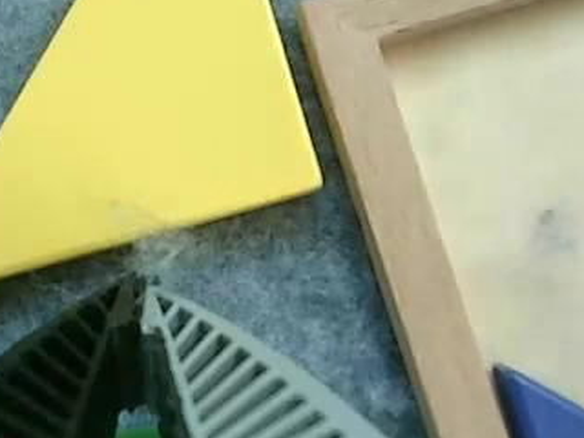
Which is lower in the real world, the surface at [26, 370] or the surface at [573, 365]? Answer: The surface at [573, 365].
